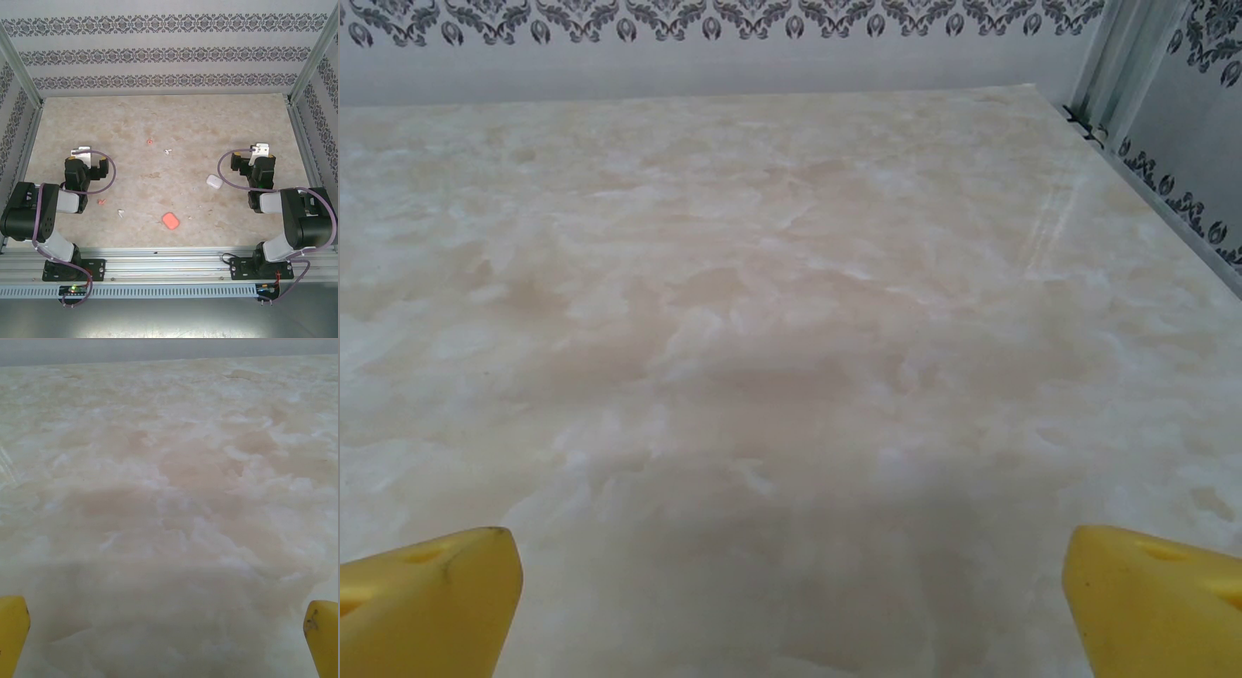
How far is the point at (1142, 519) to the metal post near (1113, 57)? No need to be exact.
approx. 39 cm

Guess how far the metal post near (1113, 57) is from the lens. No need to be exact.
approx. 42 cm

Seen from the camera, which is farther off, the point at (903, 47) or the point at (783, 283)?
the point at (903, 47)

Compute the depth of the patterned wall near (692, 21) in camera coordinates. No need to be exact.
approx. 39 cm

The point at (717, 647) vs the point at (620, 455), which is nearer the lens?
the point at (717, 647)

